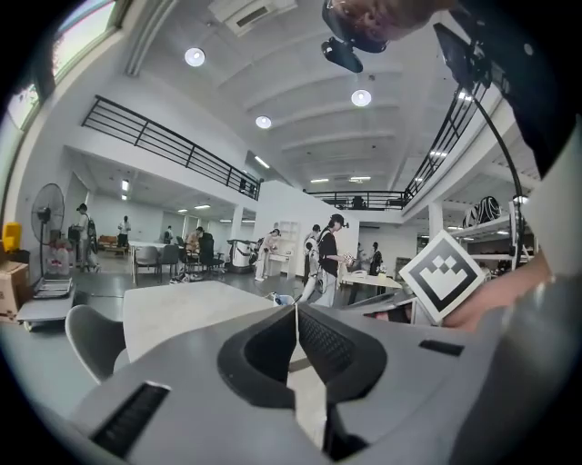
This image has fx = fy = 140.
How far apart, point to point, are the spot at x=413, y=164 and the spot at x=351, y=125 in cm? Use a full sentence.

The spot at x=413, y=164 and the spot at x=351, y=125 are 356cm apart.

Distance from the spot at x=244, y=225 to the spot at x=253, y=125 in cm? Use a full sentence.

In the real scene, the spot at x=253, y=125 and the spot at x=244, y=225 are separated by 509cm, point to point.

Tell me the distance between the spot at x=180, y=284 and the spot at x=247, y=197. Report lengths in cm. Use a full sentence.

The distance separating the spot at x=180, y=284 and the spot at x=247, y=197 is roughly 463cm.

Find the depth of the spot at x=351, y=125. Report lengths in cm. Use a full sentence.

The range from the camera to the spot at x=351, y=125 is 418cm.

Where along the depth axis is the spot at x=253, y=125, counting from the camera in cm? Use a full sentence.

The depth at the spot at x=253, y=125 is 449cm.

